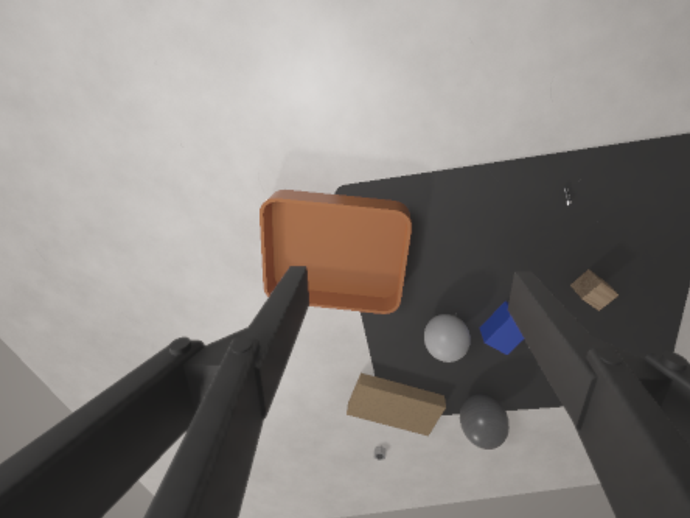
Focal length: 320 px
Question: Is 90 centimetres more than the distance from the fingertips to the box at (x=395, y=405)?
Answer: yep

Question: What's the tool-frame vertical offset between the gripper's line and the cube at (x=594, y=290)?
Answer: down: 13.8 centimetres

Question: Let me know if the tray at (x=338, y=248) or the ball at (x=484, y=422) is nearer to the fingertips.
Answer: the tray

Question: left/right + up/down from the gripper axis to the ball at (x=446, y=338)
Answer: right: 6.4 centimetres, then down: 19.7 centimetres

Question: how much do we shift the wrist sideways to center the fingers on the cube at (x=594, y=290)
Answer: right: 23.1 centimetres

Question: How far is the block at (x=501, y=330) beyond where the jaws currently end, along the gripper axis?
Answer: 22.5 centimetres

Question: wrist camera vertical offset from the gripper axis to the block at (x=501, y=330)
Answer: down: 20.2 centimetres

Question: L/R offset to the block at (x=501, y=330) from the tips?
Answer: right: 13.5 centimetres

